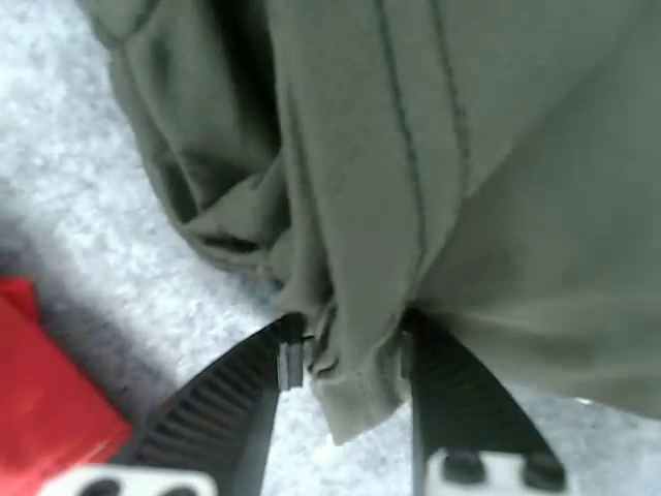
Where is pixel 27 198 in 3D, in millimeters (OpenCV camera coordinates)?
(-65, -11, 101)

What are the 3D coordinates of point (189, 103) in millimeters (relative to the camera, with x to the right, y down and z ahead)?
(-26, -27, 88)

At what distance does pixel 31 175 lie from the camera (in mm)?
99

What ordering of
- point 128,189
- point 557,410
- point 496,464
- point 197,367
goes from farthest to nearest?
point 557,410 → point 197,367 → point 128,189 → point 496,464

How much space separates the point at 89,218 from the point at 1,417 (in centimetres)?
4.3

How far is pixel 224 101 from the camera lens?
3.45 inches

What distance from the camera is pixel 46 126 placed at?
9.4 cm

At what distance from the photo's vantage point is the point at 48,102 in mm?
92

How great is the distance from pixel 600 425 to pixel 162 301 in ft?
0.476

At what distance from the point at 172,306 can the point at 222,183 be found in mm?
39

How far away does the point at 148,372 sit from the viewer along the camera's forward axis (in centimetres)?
12.8

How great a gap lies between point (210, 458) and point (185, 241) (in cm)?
4.8

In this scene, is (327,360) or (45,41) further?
(327,360)

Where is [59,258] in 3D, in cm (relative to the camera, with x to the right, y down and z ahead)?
(-6.3, 0.2, 10.9)

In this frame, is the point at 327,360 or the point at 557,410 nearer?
the point at 327,360

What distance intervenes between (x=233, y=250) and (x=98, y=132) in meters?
0.036

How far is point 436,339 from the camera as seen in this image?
0.371 feet

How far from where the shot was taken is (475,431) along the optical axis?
0.084m

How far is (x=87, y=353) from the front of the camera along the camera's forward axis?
12.3 cm

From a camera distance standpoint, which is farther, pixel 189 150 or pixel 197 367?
pixel 197 367

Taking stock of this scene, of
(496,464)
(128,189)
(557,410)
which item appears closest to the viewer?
(496,464)

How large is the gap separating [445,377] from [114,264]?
80mm

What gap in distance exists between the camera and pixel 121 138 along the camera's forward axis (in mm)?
97
